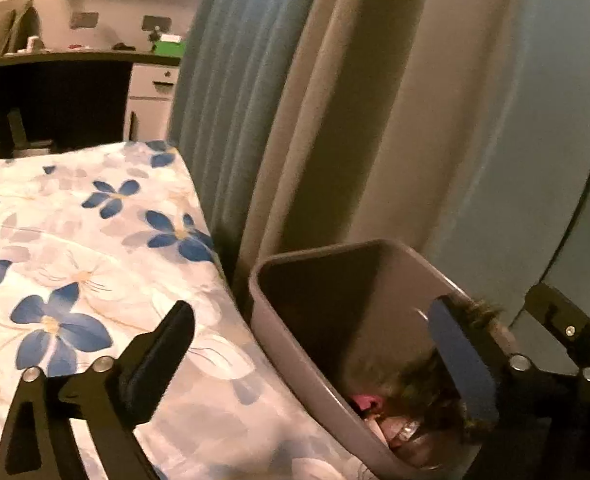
- Along the viewing direction, how far away is the spot at 242,418?
- 17.7 centimetres
- From where this photo was taken, how far away is the spot at 300,146?
- 36.9 centimetres
- Guess how far the spot at 206,441 is from the lens.
- 15.4 centimetres
- Can you tell how far the spot at 215,412 is from the camera?
- 17.5 centimetres
- How far do you reckon the spot at 300,146 is from the spot at 407,284?
- 22.9 centimetres
- The spot at 94,212 nearer to the lens than the spot at 407,284?
- yes
